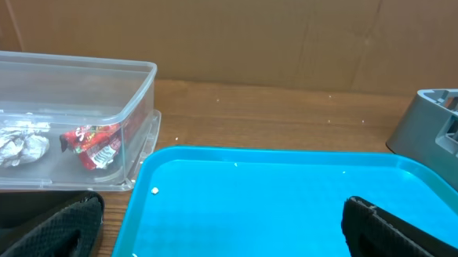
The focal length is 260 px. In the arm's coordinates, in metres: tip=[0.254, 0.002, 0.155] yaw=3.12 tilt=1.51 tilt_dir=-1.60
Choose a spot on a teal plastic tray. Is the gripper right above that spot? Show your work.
Teal plastic tray: at (247, 202)
Where the gripper would land: below the picture
Gap right in the picture ≈ 0.045 m
Gap up in the picture ≈ 0.147 m
Picture right, in the arm's axes = (cos(yaw), sin(yaw)) = (cos(3.12), sin(3.12)) = (-1.000, 0.022)
Picture up, in the arm's axes = (-sin(yaw), cos(yaw)) = (-0.022, -1.000)
Move = gap right × picture right + gap up × picture up = 0.045 × (-1.000, 0.022) + 0.147 × (-0.022, -1.000) = (-0.048, -0.146) m
Goal = tip + move = (0.254, 0.002) + (-0.048, -0.146) = (0.206, -0.144) m
Distance to move = √((-0.048)² + (-0.146)²) = 0.154 m
Lined up (within 0.02 m)? 0.154 ≥ 0.02, so no
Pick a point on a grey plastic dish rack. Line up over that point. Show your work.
Grey plastic dish rack: at (431, 138)
Where the gripper would land: below the picture
Gap right in the picture ≈ 0.315 m
Gap up in the picture ≈ 0.238 m
Picture right, in the arm's axes = (cos(yaw), sin(yaw)) = (cos(3.12), sin(3.12)) = (-1.000, 0.022)
Picture up, in the arm's axes = (-sin(yaw), cos(yaw)) = (-0.022, -1.000)
Move = gap right × picture right + gap up × picture up = 0.315 × (-1.000, 0.022) + 0.238 × (-0.022, -1.000) = (-0.320, -0.231) m
Goal = tip + move = (0.254, 0.002) + (-0.320, -0.231) = (-0.066, -0.229) m
Distance to move = √((-0.320)² + (-0.231)²) = 0.395 m
Lined up to begin with (within 0.02 m)? 0.395 ≥ 0.02, so no
